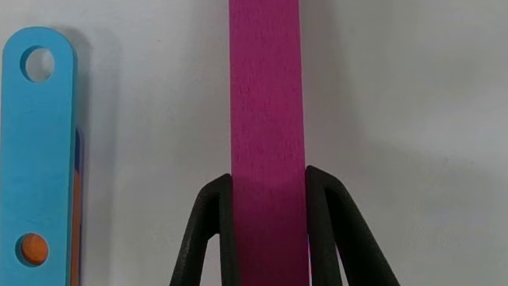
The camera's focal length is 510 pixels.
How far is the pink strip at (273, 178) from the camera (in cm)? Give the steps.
Actual size ≈ 1.7 cm
Edge pixels: (233, 180), (304, 177)
Size in the image = √((304 − 233)² + (180 − 177)²) = 71 px
Distance from the camera = focal length × actual size ÷ size in the image = 510 × 1.7 ÷ 71 = 12.2 cm
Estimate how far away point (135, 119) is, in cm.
14.5
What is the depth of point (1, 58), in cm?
13.5
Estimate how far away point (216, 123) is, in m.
0.143
